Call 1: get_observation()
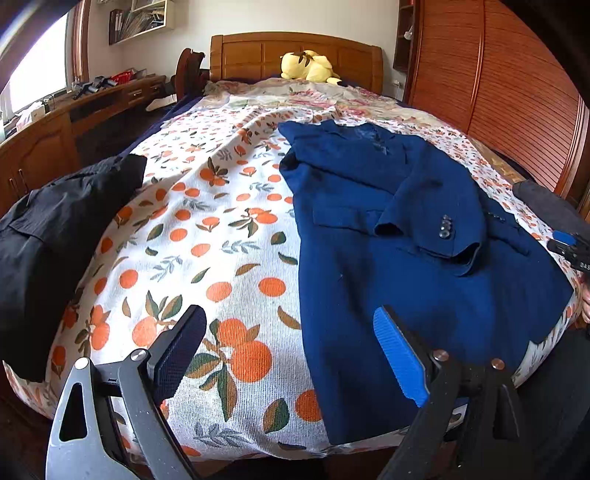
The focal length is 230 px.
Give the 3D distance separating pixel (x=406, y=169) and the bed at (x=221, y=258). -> 38.6 centimeters
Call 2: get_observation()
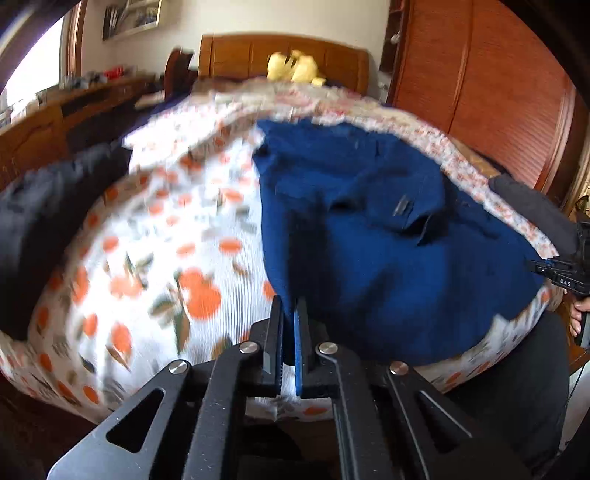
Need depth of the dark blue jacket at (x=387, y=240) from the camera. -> 21.3 centimeters
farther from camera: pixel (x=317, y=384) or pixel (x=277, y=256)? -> pixel (x=277, y=256)
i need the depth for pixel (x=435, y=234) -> 21.3 centimeters
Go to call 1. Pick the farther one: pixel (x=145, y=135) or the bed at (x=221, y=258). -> pixel (x=145, y=135)
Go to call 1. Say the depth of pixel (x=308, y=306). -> 14.5 centimeters
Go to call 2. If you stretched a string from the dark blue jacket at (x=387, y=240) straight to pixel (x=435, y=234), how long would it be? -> 6.2 centimeters
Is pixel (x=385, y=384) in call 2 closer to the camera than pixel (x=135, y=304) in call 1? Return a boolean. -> true
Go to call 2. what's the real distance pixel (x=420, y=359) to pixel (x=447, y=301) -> 6.0 centimeters
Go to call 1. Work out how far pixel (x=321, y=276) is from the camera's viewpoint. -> 16.3 centimeters
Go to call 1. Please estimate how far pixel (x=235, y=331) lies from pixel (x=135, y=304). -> 9.6 centimeters
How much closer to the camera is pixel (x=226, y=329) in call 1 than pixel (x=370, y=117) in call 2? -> 74.2 centimeters
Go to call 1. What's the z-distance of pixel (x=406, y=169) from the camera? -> 38.8 centimeters
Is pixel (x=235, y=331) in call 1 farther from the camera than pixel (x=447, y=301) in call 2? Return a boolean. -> false
